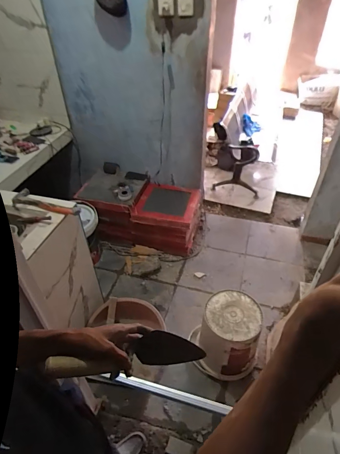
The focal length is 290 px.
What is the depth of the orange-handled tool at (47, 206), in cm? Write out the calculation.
Edges: (12, 199), (79, 209)
Actual size across the view ≈ 29.5 cm
Size in pixels = √((79 − 12)² + (209 − 199)²) = 68 px
Depth = focal length × actual size / size in pixels = 290 × 29.5 / 68 = 125.8 cm
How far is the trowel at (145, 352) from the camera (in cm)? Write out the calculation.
Edges: (44, 369), (201, 348)
Actual size across the view ≈ 28.3 cm
Size in pixels = √((201 − 44)² + (369 − 348)²) = 158 px
Depth = focal length × actual size / size in pixels = 290 × 28.3 / 158 = 51.9 cm
